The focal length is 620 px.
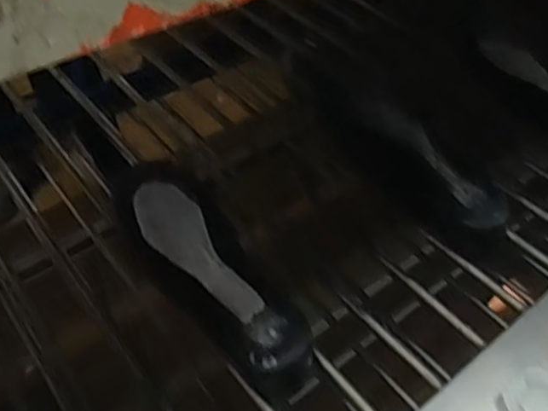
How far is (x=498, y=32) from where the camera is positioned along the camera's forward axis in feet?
3.68

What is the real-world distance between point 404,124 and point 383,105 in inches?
1.78

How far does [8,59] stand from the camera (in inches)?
7.68

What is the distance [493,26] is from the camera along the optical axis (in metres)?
1.12

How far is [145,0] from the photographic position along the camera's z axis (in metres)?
0.21

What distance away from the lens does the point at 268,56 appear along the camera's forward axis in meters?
0.95

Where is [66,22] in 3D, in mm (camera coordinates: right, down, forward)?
(-63, -57, 199)

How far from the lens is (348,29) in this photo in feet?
3.39

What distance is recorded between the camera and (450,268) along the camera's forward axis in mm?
671

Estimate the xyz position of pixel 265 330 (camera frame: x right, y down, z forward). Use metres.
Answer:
(-0.004, 0.106, 0.556)

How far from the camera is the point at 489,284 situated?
0.65 metres

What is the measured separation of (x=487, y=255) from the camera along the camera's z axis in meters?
0.67

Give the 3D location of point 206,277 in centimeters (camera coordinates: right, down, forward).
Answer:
(-5.7, 6.3, 58.4)
